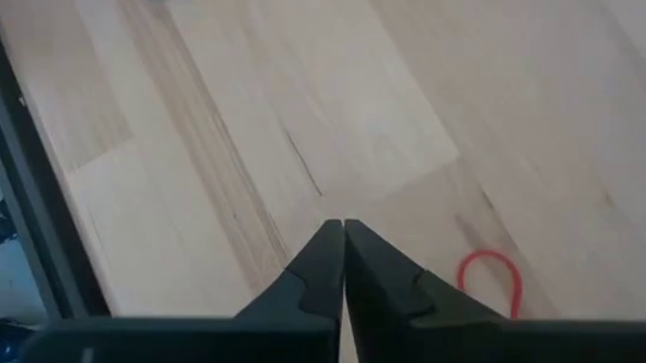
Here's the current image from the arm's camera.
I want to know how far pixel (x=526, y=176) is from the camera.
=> 18.4 cm
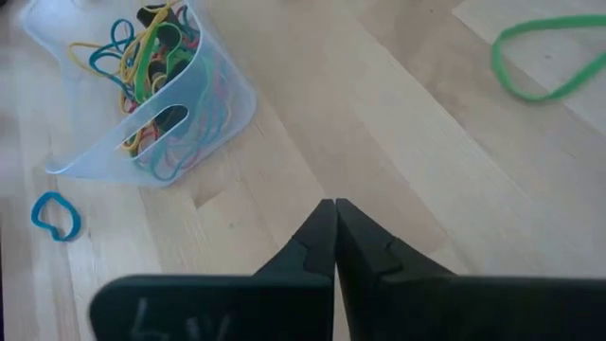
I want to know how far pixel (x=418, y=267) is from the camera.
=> 6.3 cm
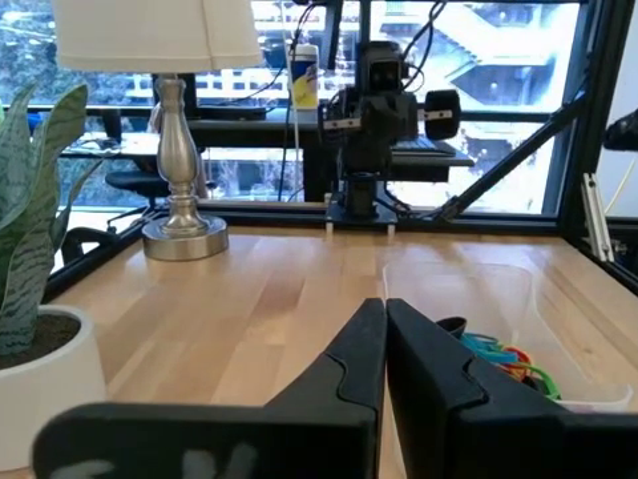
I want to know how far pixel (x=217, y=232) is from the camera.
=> 65.3 cm
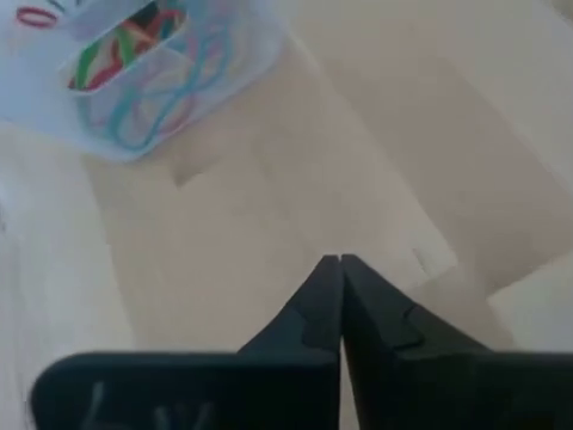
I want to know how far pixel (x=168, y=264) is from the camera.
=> 18.8 cm
